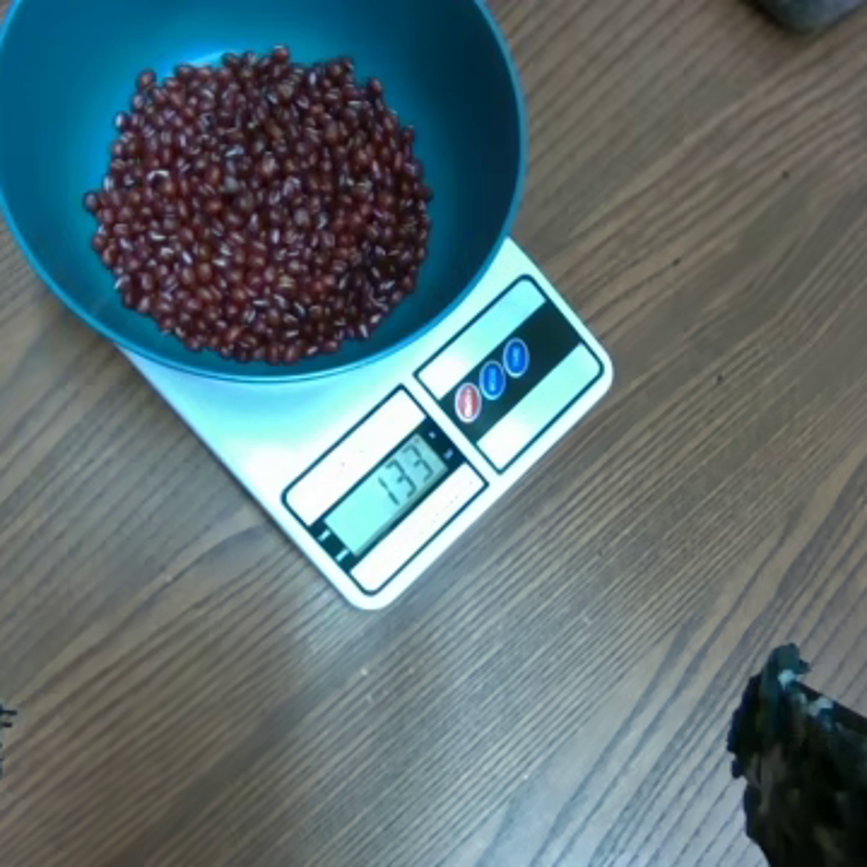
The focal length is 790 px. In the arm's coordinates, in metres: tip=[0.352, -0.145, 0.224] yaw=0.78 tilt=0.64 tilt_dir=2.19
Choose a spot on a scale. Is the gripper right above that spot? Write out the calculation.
Scale: at (434, 458)
Going straight down, the gripper lands at: (308, 614)
Offset right in the image ≈ 0.049 m
Offset up in the image ≈ 0.062 m
Image right, in the arm's axes = (cos(yaw), sin(yaw)) = (cos(0.78), sin(0.78)) = (0.711, 0.703)
Image up, in the arm's axes = (-sin(yaw), cos(yaw)) = (-0.703, 0.711)
Move = offset right × image right + offset up × image up = 0.049 × (0.711, 0.703) + 0.062 × (-0.703, 0.711) = (-0.009, 0.079) m
Goal = tip + move = (0.352, -0.145) + (-0.009, 0.079) = (0.343, -0.066) m
Length of the move = √((-0.009)² + 0.079²) = 0.080 m
Lined up (within 0.02 m)? 0.080 ≥ 0.02, so no
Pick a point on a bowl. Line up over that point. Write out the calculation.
Bowl: at (63, 97)
Going straight down, the gripper lands at: (308, 614)
Offset right in the image ≈ -0.091 m
Offset up in the image ≈ 0.175 m
Image right, in the arm's axes = (cos(yaw), sin(yaw)) = (cos(0.78), sin(0.78)) = (0.711, 0.703)
Image up, in the arm's axes = (-sin(yaw), cos(yaw)) = (-0.703, 0.711)
Move = offset right × image right + offset up × image up = -0.091 × (0.711, 0.703) + 0.175 × (-0.703, 0.711) = (-0.188, 0.060) m
Goal = tip + move = (0.352, -0.145) + (-0.188, 0.060) = (0.164, -0.085) m
Length of the move = √((-0.188)² + 0.060²) = 0.197 m
Lined up to begin with (within 0.02 m)? 0.197 ≥ 0.02, so no
